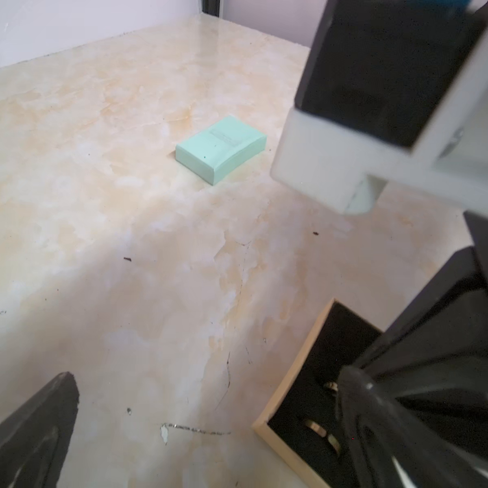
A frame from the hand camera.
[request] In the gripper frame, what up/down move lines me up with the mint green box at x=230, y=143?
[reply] up by 4.1 cm
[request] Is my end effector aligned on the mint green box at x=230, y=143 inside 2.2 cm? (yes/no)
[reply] no
